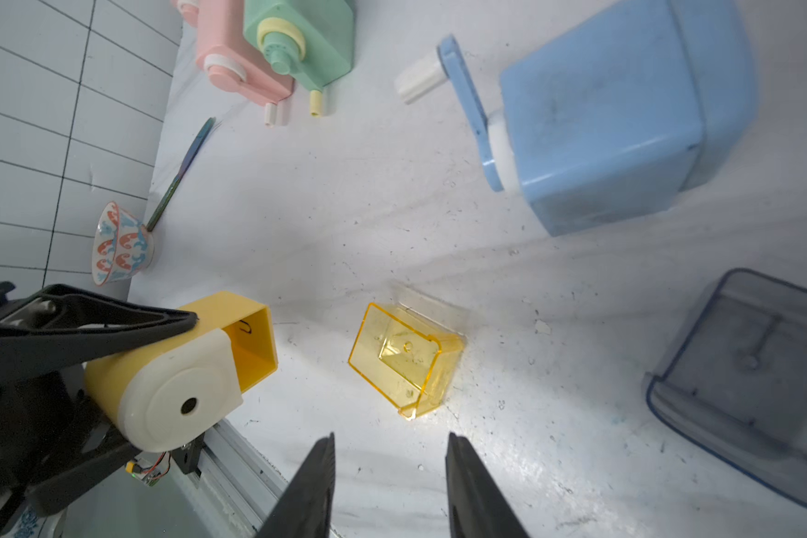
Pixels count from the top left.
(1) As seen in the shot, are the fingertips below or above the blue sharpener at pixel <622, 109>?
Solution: below
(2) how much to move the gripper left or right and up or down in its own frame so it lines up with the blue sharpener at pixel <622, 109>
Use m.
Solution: right: 0.070 meters; up: 0.088 meters
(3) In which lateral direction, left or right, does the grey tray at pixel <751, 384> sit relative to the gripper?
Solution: right
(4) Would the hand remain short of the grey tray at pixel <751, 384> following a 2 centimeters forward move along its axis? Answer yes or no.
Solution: yes
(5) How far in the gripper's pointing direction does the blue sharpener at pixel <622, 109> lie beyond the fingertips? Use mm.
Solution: ~44 millimeters
